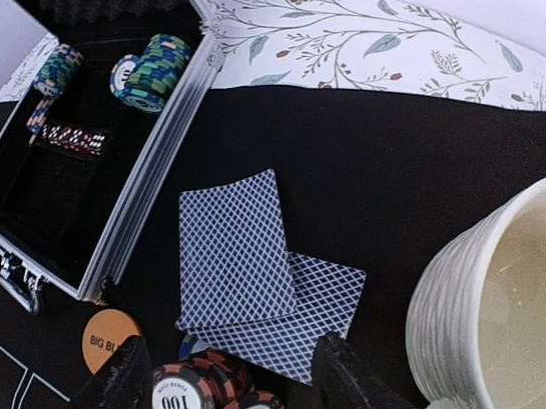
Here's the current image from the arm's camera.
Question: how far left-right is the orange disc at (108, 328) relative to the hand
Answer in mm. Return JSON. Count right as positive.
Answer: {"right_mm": -75}

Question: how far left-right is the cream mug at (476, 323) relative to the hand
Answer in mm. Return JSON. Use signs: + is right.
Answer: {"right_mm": 65}

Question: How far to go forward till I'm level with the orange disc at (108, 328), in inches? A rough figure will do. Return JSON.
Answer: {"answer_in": 3}

